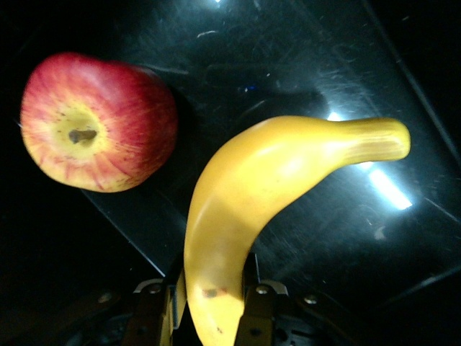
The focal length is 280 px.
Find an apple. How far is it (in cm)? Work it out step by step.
Position in the image: (97, 122)
Endpoints: (84, 189), (110, 61)
Apparent span = √((110 - 84)² + (189 - 61)²) = 131 px
Actual span ≈ 5.9 cm
Depth = focal length × actual span / apparent span = 280 × 5.9 / 131 = 12.6 cm
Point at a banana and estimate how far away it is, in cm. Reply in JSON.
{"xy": [245, 217], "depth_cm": 12.4}
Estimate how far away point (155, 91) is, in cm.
13.4
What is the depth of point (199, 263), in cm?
13.4
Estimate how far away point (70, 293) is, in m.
0.162
